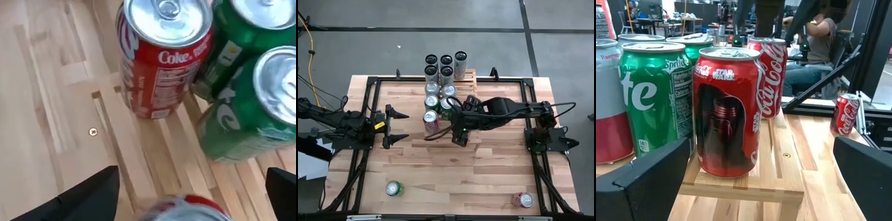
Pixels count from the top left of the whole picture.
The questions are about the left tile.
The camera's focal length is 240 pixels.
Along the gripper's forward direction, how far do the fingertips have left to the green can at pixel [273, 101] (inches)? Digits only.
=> 1.7
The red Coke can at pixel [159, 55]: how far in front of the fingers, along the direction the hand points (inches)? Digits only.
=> 2.3
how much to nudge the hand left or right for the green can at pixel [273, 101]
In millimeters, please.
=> right: 45
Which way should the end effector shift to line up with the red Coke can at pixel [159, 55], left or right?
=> left
